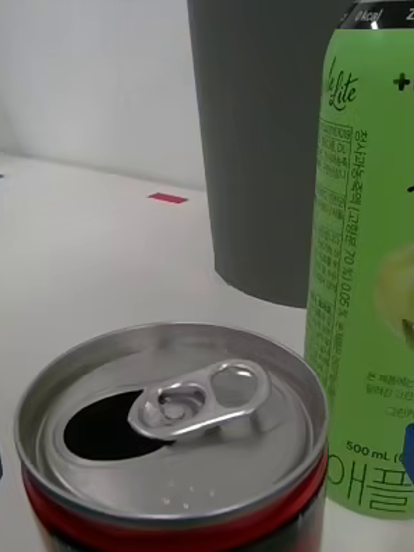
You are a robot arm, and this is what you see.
How far into the scene is the gray bin at pixel (275, 78), counting from the camera? It's 286 millimetres away.
Guess how far the surface at (331, 155) is from the lens. 160 millimetres from the camera.
Report the depth value at the small red can at pixel (181, 537). Estimated at 71 millimetres.
From where the camera stands, is the surface at (229, 253) or the surface at (64, 69) closer? Closer: the surface at (229, 253)
If I'm looking through this camera, how far away is the surface at (126, 375)? Somewhere near 104 millimetres.
Looking at this photo, what's the depth of the surface at (282, 82)? The surface at (282, 82) sits about 284 millimetres away.
